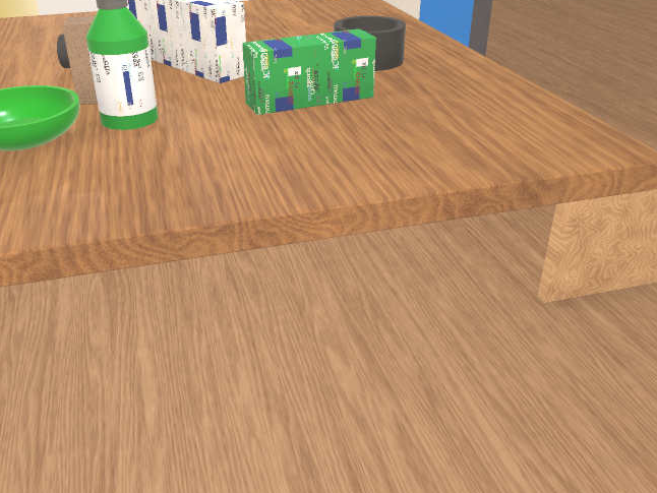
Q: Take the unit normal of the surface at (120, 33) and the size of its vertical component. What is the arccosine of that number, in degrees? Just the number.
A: 56
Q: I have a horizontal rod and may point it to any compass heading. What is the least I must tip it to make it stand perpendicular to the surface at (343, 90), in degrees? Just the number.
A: 0
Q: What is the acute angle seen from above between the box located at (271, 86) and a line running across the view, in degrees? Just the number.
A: 24
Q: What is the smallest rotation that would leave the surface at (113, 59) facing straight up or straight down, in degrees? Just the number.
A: 90
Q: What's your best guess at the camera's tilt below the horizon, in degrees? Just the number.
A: 32
